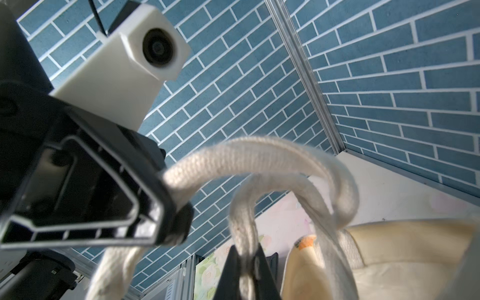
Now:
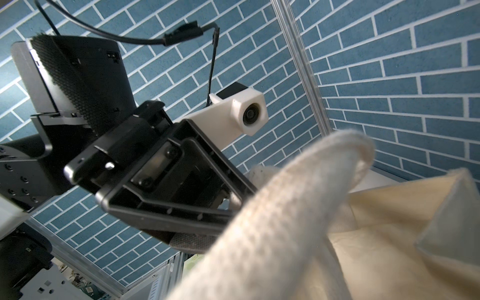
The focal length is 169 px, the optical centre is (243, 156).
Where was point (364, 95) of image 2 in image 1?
[366, 90]
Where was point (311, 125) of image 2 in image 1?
[313, 122]
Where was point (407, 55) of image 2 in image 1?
[409, 50]
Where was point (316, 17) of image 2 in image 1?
[312, 13]
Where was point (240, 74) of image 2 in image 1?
[237, 77]
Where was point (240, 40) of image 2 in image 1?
[235, 43]
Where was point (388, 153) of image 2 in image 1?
[393, 148]
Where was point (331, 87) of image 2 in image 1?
[332, 83]
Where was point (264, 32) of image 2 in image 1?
[259, 32]
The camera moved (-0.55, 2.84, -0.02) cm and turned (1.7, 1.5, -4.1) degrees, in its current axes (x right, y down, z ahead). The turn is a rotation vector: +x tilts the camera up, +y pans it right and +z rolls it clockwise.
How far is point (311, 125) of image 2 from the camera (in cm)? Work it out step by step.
In image 1: (313, 122)
Lens distortion: small
With the camera's turn undone = (313, 122) rotated by (-1.7, -1.5, 4.1) degrees = (310, 132)
Disparity in y = 132 - 125 = 7 px, too small to triangulate
Estimated depth ≈ 66.3 cm
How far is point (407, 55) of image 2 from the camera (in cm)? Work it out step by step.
In image 1: (409, 50)
Lens distortion: small, but non-square pixels can throw off triangulation
Estimated depth ≈ 31.2 cm
